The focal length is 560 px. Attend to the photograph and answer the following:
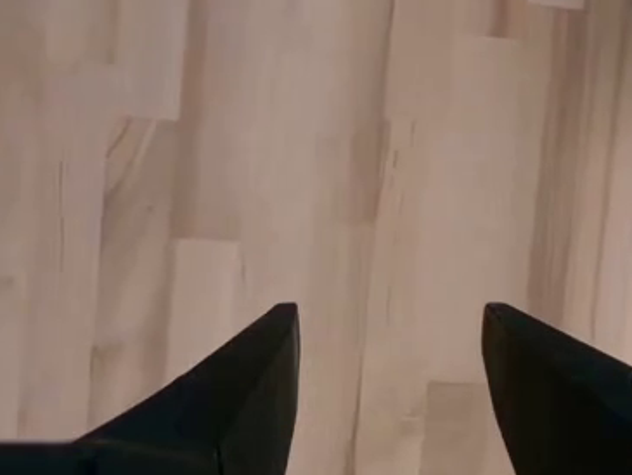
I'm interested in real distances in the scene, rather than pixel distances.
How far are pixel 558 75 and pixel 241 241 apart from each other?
251 mm

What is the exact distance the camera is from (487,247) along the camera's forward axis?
1.271ft

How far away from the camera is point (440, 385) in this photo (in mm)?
391

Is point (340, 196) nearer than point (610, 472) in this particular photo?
No

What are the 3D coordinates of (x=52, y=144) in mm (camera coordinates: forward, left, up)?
(385, 177, 63)

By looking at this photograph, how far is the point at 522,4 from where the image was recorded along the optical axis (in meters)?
0.382

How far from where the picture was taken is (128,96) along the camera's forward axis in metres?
0.384

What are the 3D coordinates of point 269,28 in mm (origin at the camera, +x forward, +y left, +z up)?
(383, 32, 143)

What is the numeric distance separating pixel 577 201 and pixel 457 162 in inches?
3.56

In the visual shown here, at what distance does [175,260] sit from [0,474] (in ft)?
1.180

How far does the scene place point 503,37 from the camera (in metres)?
0.383

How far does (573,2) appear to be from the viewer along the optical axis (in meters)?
0.382

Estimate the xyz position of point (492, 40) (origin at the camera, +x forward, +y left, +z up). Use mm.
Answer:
(383, -124, 138)

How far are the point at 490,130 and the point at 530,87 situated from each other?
0.042 m

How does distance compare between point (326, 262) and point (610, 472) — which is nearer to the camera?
point (610, 472)

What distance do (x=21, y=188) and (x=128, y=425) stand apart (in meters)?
0.372

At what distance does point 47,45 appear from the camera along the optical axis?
0.383 meters

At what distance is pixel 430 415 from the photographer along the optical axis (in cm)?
39.1

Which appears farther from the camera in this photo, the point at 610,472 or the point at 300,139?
the point at 300,139

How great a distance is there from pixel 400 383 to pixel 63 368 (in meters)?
0.231

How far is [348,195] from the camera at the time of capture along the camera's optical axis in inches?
15.20
